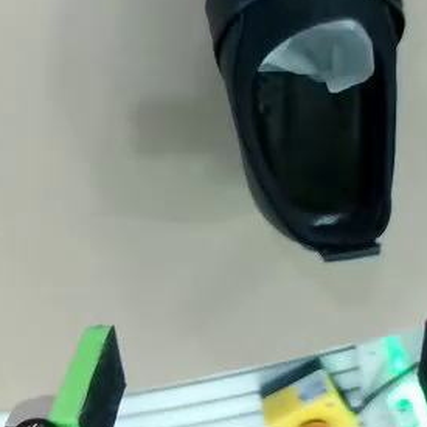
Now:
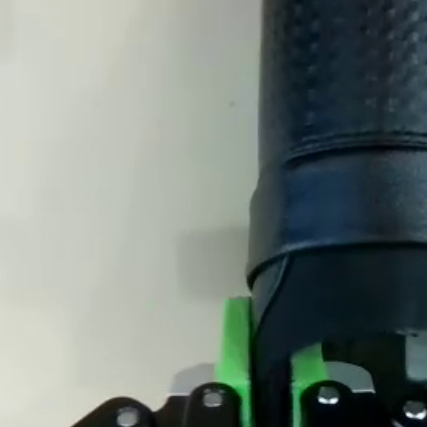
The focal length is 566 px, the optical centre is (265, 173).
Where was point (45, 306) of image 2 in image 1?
out of view
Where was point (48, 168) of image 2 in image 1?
out of view
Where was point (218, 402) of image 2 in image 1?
on the gripper
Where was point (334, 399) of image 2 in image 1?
on the gripper
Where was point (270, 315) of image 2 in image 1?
on the gripper
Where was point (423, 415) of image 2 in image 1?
on the gripper
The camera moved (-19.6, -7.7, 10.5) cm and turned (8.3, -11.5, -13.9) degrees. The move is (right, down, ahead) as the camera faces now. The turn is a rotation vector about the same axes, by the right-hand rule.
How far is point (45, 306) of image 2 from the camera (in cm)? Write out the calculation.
In image 1: out of view, so can't triangulate
Depth: about 23.6 cm
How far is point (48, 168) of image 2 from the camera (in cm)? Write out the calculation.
In image 1: out of view, so can't triangulate
Depth: about 22.0 cm
